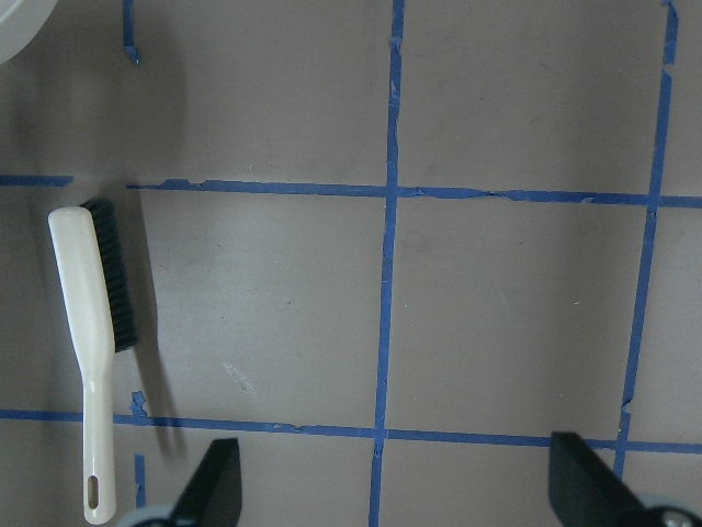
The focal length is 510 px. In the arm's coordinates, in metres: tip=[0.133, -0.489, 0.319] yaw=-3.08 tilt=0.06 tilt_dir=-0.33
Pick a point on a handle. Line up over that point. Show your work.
Handle: at (99, 444)
Spot straight below the gripper: (385, 293)
Gap right in the image ~ -0.255 m
Gap up in the image ~ -0.122 m
Image right, in the arm's axes = (cos(yaw), sin(yaw)) = (cos(-3.08), sin(-3.08)) = (-0.998, -0.062)
Image up, in the arm's axes = (-sin(yaw), cos(yaw)) = (0.062, -0.998)
Move = gap right * image right + gap up * image up = -0.255 * (-0.998, -0.062) + (-0.122) * (0.062, -0.998) = (0.247, 0.138) m
Goal = tip + move = (0.133, -0.489) + (0.247, 0.138) = (0.380, -0.351) m
Distance to move = sqrt(0.247**2 + 0.138**2) = 0.283 m
Lined up to begin with (within 0.02 m)? 0.283 >= 0.02, so no
